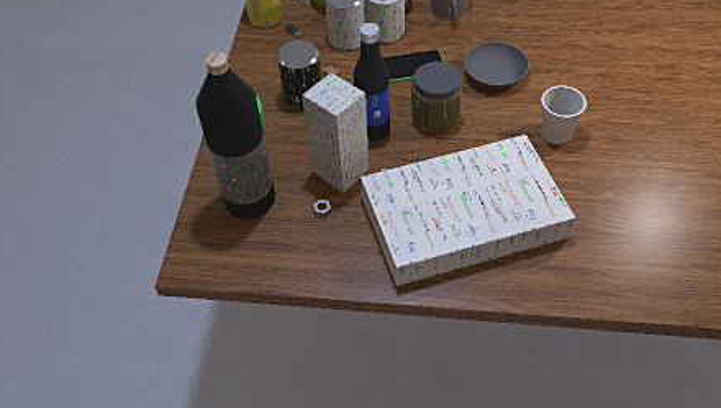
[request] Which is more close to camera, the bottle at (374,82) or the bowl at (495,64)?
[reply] It looks like the bottle is nearer.
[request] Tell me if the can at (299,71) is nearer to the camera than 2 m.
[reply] yes
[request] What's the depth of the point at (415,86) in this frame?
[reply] 1.33 m.
